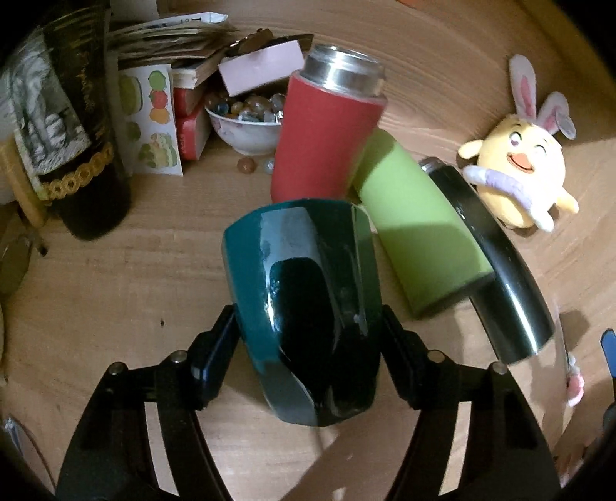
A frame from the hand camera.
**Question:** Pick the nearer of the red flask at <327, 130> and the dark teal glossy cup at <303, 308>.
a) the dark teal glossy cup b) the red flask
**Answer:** a

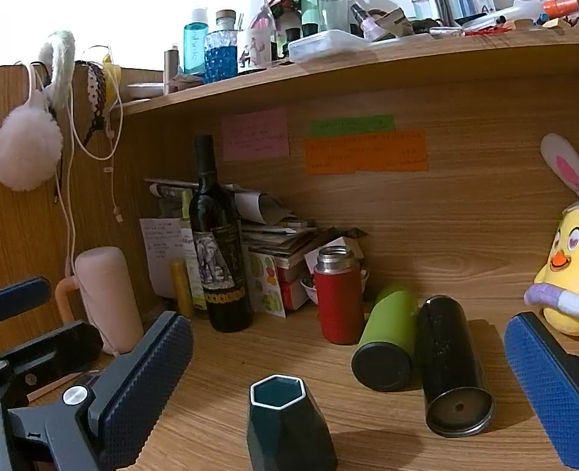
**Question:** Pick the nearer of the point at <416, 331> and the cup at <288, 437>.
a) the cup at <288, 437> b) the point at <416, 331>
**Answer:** a

